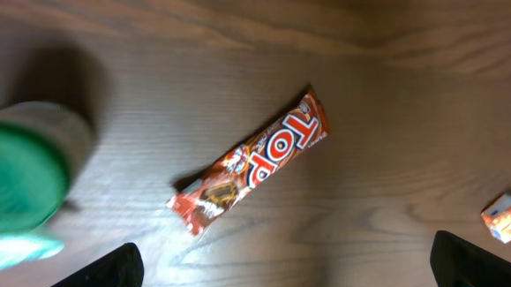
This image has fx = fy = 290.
**In a straight line, how far is the red-orange packet seen at (242, 169) from the fingertips?
[A] 19 cm
[B] 11 cm**
[A] 19 cm

**State the lateral offset of the small round container seen at (46, 135) with respect to the gripper tips.
[A] 14 cm left
[B] 14 cm right**
[A] 14 cm left

**How far to go forward till I'm level with the small round container seen at (46, 135)?
[A] 5 cm
[B] 2 cm
[C] 9 cm**
[C] 9 cm

**In this wrist-cam shot, should you move up or down to point straight at the small round container seen at (46, 135)?
[A] up
[B] down**
[A] up

